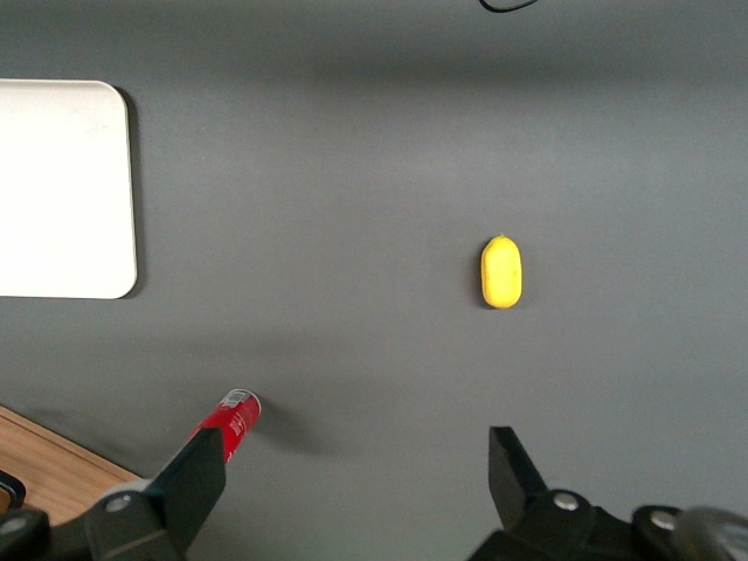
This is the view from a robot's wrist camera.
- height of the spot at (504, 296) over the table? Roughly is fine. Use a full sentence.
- Measured up from the table, the spot at (504, 296) is at 5 cm.
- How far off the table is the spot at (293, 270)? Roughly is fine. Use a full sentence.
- Relative to the table, the height of the spot at (293, 270) is 0 cm.
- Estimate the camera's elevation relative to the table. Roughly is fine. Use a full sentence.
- The lens's height over the table is 57 cm.
